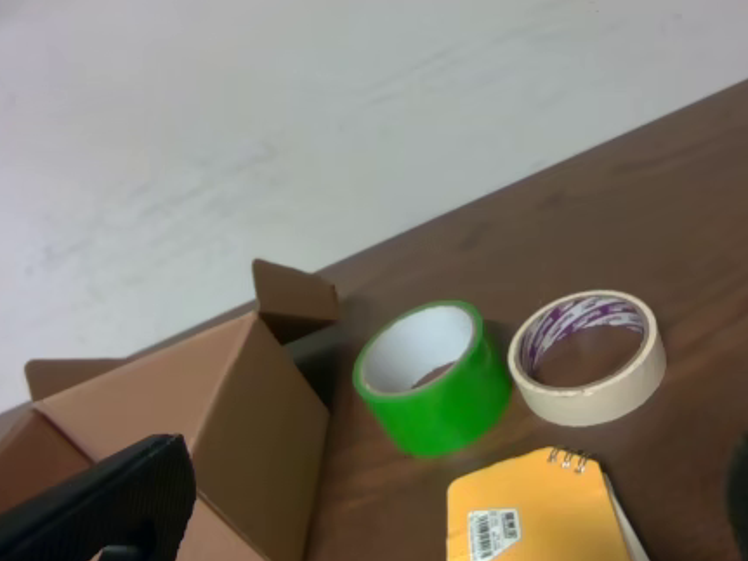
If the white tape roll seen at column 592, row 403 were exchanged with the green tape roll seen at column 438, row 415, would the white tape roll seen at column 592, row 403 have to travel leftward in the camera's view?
Yes
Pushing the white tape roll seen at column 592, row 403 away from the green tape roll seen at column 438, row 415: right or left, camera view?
Right
